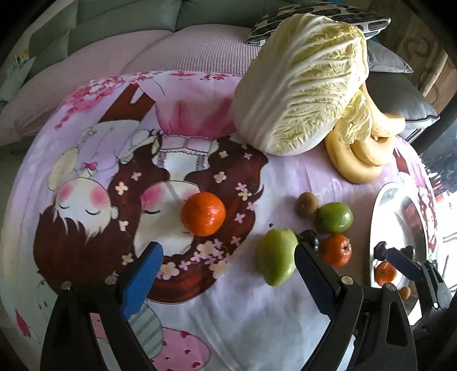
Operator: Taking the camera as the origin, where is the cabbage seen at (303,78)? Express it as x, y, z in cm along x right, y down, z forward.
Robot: (5.8, -9.1, 10.3)
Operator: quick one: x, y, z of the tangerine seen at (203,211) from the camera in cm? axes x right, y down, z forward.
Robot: (-2.0, 1.3, 14.6)
